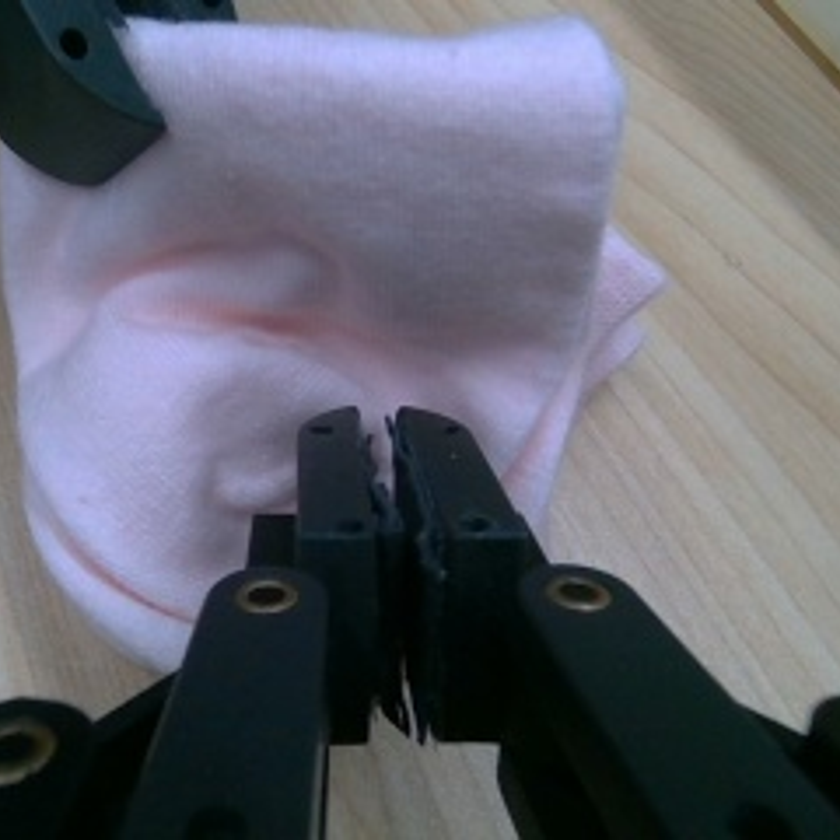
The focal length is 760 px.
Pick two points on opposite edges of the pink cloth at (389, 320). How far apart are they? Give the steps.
Actual span ≈ 8.7 cm
Edges: (20, 358), (650, 294)
Span in pixels = √((650 − 20)² + (358 − 294)²) = 633 px
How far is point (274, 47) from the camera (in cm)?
7.8
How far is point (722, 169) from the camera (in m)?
0.168
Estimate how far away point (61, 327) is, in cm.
9.7
